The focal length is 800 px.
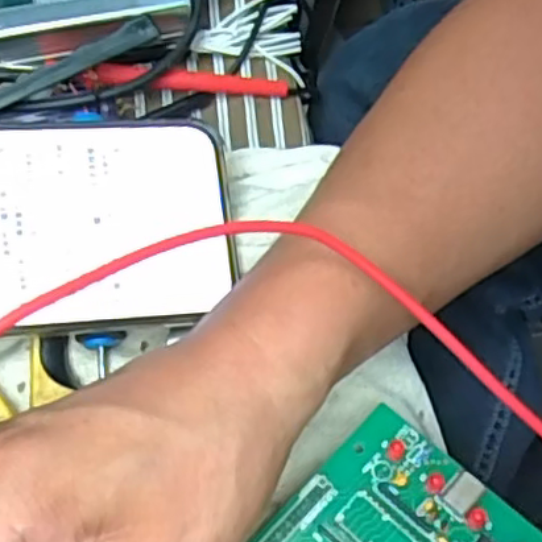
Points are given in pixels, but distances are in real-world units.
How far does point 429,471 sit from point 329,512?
0.121ft

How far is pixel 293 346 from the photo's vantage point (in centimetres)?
24.3

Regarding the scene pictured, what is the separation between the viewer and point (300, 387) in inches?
9.45

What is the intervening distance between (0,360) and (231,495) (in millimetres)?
120

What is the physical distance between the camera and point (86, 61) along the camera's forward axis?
31.7cm

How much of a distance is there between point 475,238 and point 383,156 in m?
0.043

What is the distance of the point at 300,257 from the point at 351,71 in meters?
0.170

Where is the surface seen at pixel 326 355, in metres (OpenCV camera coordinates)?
(0.016, 0.026, 0.247)

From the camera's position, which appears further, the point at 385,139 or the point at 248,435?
the point at 385,139

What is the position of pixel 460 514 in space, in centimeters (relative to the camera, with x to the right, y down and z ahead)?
(6.1, 8.0, 27.2)

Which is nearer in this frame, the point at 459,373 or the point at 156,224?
the point at 156,224

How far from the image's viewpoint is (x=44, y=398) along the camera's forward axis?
277 mm

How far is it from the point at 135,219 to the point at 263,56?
122 millimetres

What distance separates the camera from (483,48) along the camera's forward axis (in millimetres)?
300

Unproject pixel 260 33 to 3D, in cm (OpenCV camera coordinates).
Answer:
(-0.5, -11.1, 37.2)

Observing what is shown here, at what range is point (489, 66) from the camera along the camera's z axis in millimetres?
295

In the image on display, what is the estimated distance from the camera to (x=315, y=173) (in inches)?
13.50

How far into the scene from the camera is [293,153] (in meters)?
0.348

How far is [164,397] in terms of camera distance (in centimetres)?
22.4

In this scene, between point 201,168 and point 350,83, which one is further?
point 350,83

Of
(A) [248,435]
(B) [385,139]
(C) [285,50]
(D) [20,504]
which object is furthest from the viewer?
(C) [285,50]

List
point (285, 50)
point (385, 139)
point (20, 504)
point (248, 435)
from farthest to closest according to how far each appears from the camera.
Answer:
point (285, 50) → point (385, 139) → point (248, 435) → point (20, 504)

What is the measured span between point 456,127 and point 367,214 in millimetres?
50
